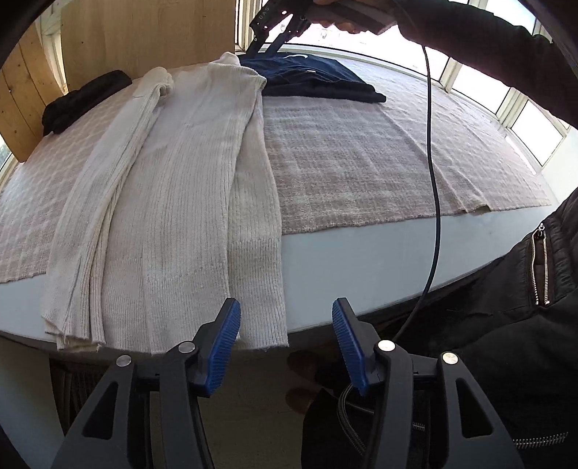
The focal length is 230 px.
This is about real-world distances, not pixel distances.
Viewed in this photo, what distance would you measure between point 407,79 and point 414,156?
23.29 inches

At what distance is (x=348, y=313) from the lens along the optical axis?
0.10m

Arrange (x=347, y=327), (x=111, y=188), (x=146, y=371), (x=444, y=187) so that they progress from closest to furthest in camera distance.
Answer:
(x=146, y=371), (x=347, y=327), (x=111, y=188), (x=444, y=187)

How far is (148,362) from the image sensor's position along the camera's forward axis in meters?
0.07

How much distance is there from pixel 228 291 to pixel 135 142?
0.21 m

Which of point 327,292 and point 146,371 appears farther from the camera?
point 327,292

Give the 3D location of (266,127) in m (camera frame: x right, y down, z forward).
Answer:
(-0.029, -0.137, 0.263)

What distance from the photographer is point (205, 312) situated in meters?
0.13

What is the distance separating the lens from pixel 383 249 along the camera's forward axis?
0.19 meters

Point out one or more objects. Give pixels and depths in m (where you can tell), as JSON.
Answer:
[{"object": "checked pink cloth", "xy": [363, 149], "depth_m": 0.261}, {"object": "white table", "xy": [363, 259], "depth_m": 0.179}, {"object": "cream ribbed sweater", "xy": [173, 200], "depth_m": 0.179}, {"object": "black cable", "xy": [436, 199]}, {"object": "navy T-shirt", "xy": [316, 77], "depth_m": 0.335}]

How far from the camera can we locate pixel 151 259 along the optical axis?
150 mm

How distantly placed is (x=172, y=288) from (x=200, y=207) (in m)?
0.07

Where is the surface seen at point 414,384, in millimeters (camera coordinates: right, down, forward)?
(46, 54, 58)

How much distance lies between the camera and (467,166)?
0.996 ft

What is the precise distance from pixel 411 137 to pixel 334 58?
486mm

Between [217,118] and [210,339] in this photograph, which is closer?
[210,339]

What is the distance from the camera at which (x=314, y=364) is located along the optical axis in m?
0.76

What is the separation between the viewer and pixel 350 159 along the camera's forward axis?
24.6cm
